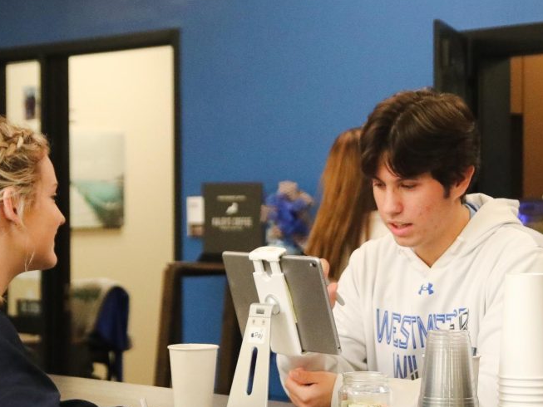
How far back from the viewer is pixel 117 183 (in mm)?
7213

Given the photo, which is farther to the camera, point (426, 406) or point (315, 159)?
point (315, 159)

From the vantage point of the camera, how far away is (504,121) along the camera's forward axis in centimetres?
416

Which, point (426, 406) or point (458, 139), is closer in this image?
point (426, 406)

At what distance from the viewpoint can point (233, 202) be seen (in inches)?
182

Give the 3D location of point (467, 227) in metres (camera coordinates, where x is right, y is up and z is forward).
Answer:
(0.41, -0.05, 2.37)

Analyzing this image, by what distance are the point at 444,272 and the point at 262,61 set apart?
2.53 meters

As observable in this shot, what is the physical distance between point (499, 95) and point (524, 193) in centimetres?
38

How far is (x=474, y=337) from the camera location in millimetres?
2268

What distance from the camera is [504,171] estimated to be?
4157 millimetres

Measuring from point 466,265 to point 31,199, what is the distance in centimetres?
92

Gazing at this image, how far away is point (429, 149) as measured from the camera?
7.42 ft

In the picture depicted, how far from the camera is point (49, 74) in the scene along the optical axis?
18.4 feet

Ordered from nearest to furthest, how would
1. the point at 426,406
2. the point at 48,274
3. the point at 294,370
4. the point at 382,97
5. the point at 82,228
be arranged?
1. the point at 426,406
2. the point at 294,370
3. the point at 382,97
4. the point at 48,274
5. the point at 82,228

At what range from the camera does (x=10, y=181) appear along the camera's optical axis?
1847 millimetres

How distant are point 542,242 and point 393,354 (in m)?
0.40

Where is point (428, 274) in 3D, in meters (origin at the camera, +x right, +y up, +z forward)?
(0.33, -0.15, 2.38)

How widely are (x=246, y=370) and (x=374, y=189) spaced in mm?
530

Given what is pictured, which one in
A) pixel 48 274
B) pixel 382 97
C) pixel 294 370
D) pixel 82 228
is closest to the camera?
pixel 294 370

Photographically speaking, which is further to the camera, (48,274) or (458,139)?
(48,274)

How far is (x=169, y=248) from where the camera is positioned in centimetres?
718

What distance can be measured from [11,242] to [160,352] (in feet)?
8.33

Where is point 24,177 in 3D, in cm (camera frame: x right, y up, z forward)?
(-41, 4, 187)
